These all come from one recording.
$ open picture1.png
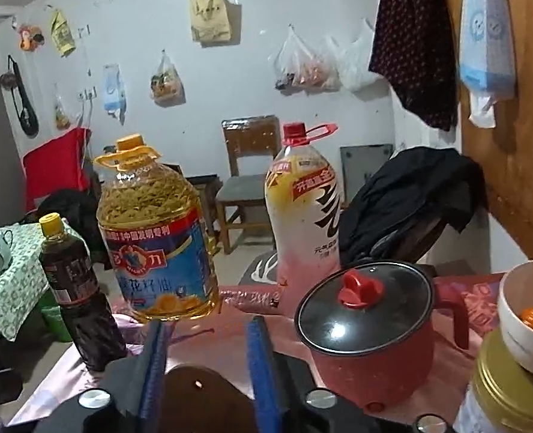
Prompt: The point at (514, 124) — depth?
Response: 68.9 cm

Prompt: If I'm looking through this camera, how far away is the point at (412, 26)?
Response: 95.9 cm

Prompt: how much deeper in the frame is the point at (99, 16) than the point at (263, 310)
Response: 160.0 cm

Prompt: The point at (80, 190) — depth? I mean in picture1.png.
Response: 242.7 cm

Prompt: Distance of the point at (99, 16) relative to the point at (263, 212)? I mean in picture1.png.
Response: 189.6 cm

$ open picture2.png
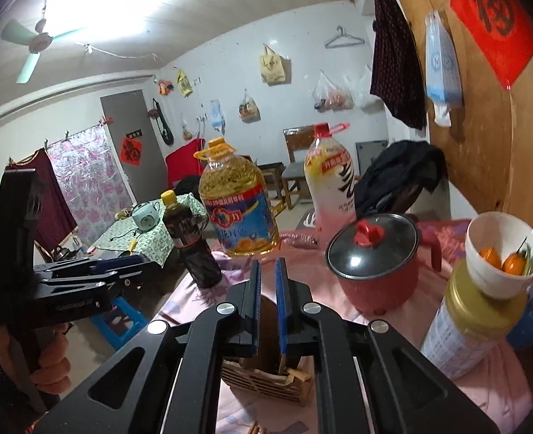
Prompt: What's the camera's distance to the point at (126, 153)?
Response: 230.8 cm

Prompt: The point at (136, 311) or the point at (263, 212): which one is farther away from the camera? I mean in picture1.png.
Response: The point at (263, 212)

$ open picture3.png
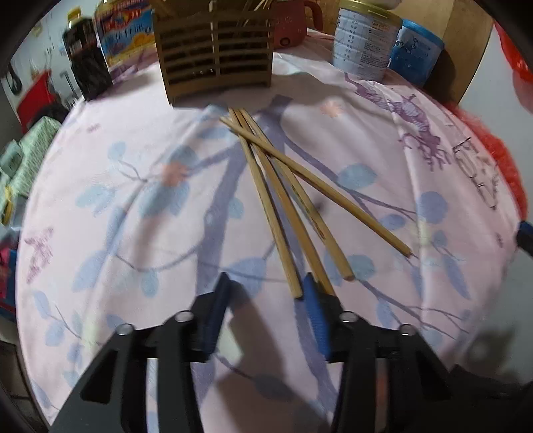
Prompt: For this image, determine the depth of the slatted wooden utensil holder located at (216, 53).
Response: 17.5 cm

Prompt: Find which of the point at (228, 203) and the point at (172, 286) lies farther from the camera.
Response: The point at (228, 203)

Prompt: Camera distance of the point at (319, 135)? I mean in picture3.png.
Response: 19.3 cm

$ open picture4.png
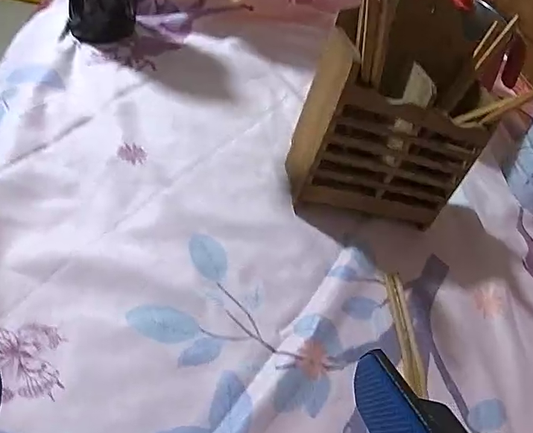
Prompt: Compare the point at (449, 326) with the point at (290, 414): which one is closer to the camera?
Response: The point at (290, 414)

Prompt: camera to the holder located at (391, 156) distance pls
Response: 35.5 cm

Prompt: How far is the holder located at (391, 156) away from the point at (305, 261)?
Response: 10.8 cm

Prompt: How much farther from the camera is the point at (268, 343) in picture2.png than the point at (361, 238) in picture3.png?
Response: 10.6 cm

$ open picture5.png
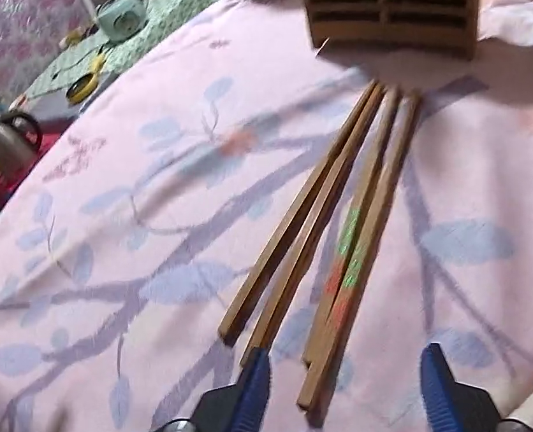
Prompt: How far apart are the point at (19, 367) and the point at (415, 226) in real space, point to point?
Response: 24.9 cm

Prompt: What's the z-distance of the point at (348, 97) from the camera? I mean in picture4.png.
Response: 31.5 cm

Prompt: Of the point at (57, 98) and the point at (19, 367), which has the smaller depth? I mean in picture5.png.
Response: The point at (19, 367)

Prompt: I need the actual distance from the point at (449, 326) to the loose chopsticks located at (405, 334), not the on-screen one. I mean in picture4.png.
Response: 5.0 cm

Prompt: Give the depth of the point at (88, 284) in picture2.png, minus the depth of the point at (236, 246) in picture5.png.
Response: -10.5 cm

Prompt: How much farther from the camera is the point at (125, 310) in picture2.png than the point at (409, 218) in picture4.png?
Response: 75.1 cm

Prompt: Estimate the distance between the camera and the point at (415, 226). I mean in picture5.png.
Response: 17.7 cm

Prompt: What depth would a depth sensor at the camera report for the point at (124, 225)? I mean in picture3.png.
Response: 13.8 cm

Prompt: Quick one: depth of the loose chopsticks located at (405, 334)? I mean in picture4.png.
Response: 34.2 cm

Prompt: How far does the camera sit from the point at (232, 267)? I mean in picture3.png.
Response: 13.1 cm

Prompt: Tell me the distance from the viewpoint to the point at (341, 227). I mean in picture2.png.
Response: 45.7 cm

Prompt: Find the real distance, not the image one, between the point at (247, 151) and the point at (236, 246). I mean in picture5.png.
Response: 7.9 cm

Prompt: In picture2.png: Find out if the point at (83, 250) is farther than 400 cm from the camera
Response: No

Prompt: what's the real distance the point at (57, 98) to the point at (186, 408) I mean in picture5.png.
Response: 181.7 cm

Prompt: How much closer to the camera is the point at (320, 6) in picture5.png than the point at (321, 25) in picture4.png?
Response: 30.8 cm

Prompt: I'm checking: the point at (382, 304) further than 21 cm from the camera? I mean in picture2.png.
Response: Yes

